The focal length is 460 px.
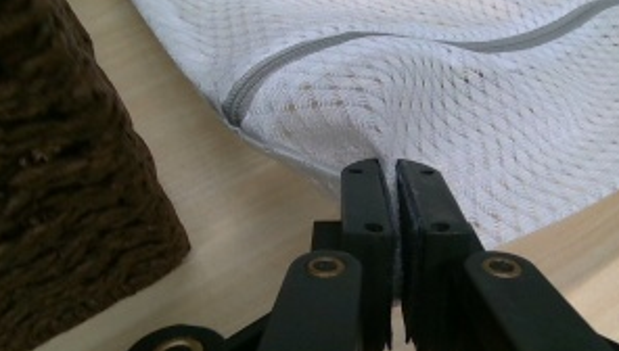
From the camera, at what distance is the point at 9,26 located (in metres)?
0.061

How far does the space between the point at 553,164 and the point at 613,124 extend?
38 mm

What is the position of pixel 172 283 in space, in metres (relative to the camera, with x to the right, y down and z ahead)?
(-0.045, 0.036, 0.154)

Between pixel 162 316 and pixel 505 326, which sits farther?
pixel 162 316

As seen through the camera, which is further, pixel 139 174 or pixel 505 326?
pixel 139 174

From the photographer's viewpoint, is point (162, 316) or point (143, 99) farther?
point (143, 99)

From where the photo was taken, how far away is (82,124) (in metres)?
0.079

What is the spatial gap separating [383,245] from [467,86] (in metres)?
0.107

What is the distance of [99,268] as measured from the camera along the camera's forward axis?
12.5 centimetres

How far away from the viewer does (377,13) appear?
194mm

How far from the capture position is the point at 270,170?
174 millimetres

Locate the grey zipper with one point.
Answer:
[459, 44]

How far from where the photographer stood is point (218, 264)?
157 mm

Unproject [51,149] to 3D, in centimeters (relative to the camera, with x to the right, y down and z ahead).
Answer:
(-4.3, -0.4, 8.1)

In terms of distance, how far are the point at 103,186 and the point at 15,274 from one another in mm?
32

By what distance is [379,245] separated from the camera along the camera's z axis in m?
0.081

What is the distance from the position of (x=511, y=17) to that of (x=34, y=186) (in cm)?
19.3

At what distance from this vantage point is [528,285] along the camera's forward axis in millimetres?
67
